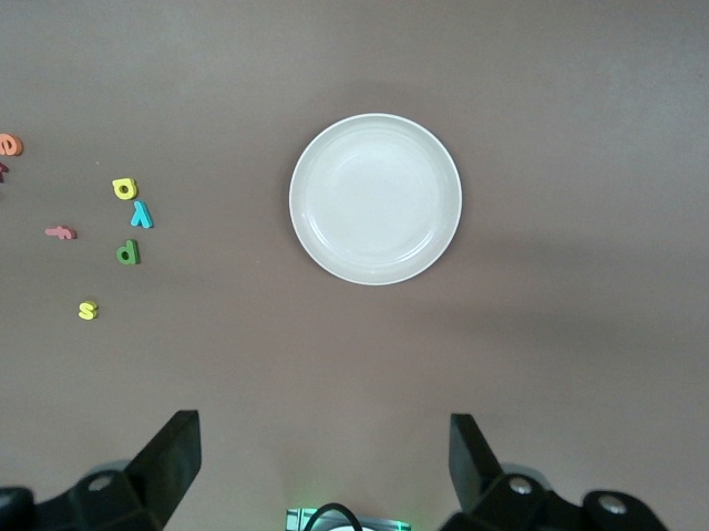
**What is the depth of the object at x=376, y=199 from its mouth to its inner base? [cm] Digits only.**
2

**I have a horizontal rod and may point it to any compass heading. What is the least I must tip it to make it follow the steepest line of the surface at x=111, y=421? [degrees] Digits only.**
0

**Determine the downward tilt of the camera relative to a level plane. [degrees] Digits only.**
72

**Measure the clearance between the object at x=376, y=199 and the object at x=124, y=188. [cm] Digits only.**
19

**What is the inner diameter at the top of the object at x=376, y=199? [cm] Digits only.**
19

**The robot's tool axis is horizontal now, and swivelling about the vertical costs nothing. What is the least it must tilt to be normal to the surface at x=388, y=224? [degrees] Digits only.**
90

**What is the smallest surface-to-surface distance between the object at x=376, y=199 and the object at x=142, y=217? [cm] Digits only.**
18

